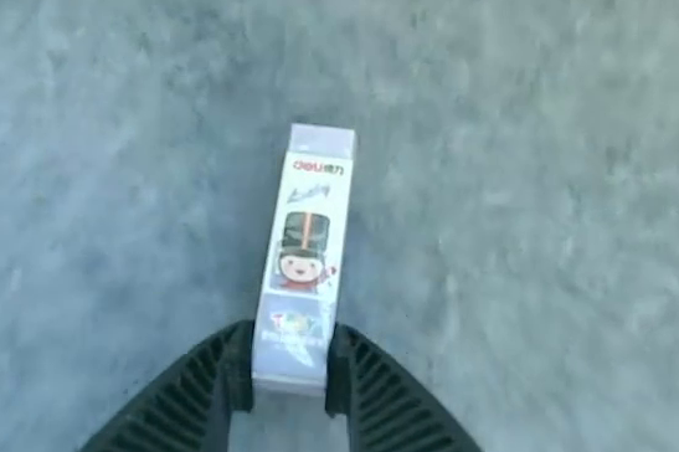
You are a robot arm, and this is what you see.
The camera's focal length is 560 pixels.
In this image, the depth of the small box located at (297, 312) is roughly 12 cm.
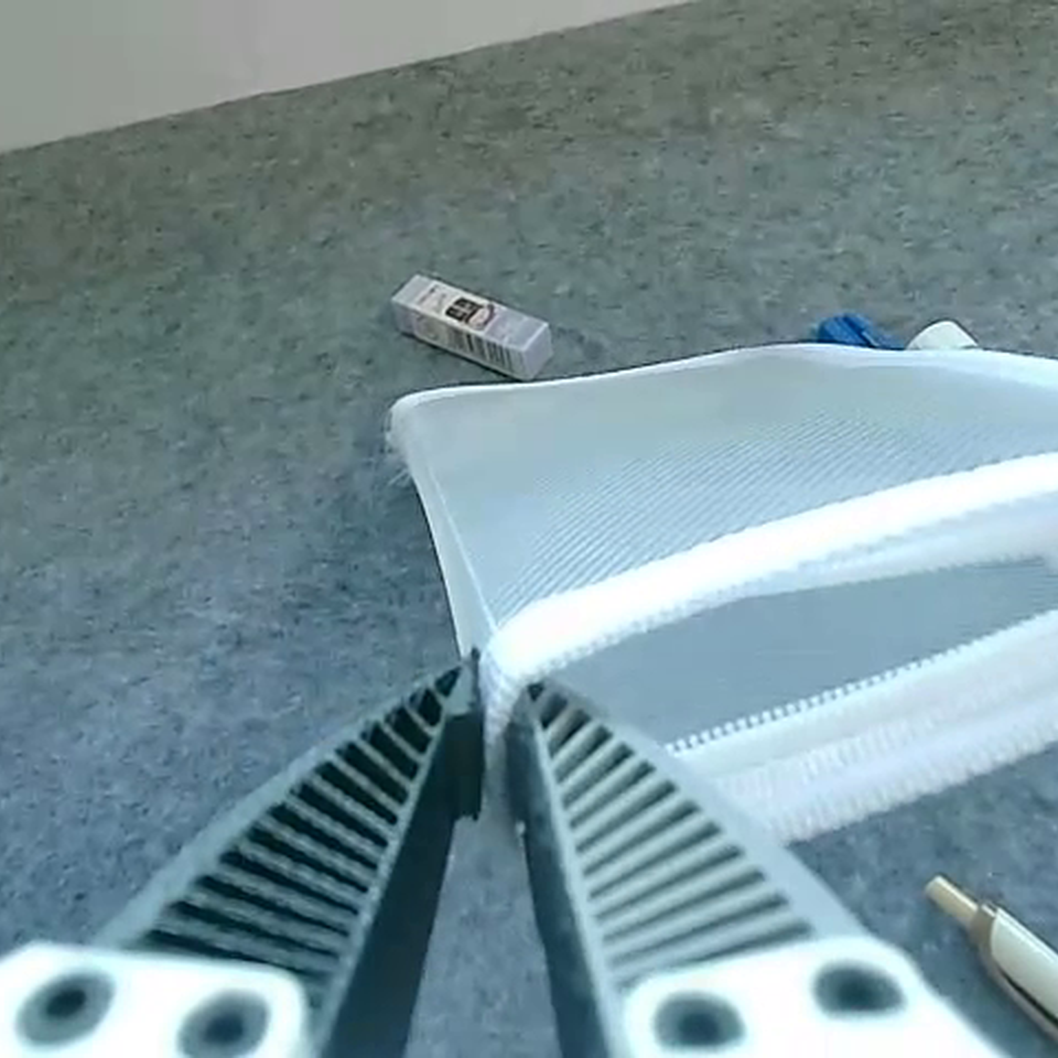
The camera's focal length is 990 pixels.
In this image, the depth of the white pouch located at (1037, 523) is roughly 13 cm.
